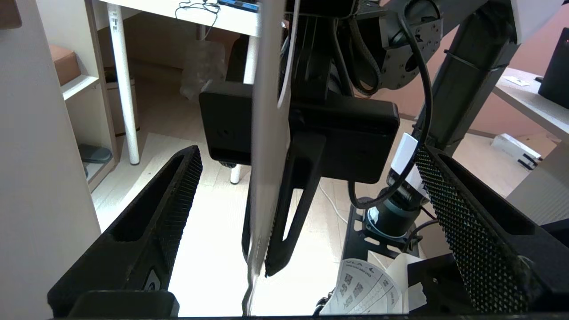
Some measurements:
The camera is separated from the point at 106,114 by 45 in.
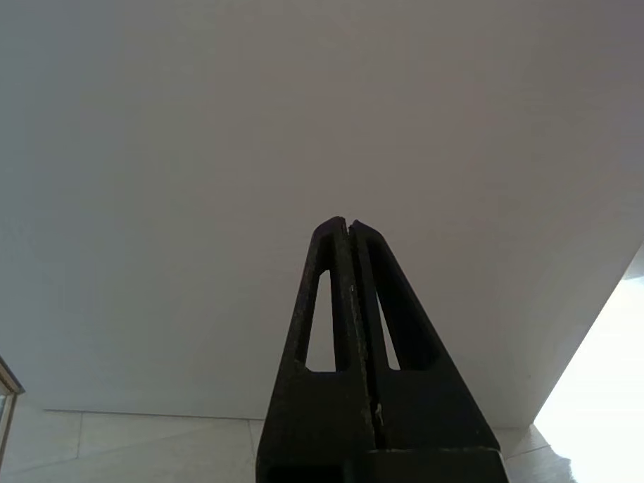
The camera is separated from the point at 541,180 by 20 in.
